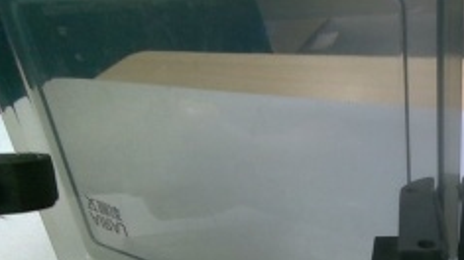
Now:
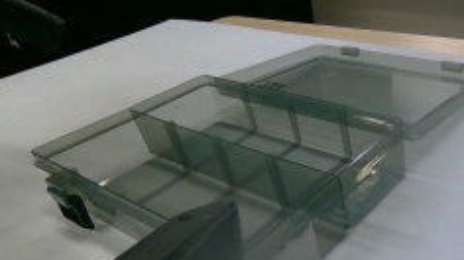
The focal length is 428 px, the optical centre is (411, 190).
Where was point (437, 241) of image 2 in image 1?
out of view
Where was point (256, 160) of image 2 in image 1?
out of view
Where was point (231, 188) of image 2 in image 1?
out of view
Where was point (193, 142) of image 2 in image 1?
out of view
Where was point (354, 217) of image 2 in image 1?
out of view
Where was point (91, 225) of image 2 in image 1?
out of view
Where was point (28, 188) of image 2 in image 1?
out of view
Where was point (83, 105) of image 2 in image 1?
out of view
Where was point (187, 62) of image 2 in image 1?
hidden
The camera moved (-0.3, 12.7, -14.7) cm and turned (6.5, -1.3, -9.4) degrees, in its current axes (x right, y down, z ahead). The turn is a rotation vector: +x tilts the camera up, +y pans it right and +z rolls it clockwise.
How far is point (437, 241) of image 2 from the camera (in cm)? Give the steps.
Match in image 1: out of view, so can't triangulate
Depth ≈ 23.1 cm
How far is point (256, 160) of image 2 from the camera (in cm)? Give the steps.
Match in image 1: out of view, so can't triangulate
Depth ≈ 25.0 cm
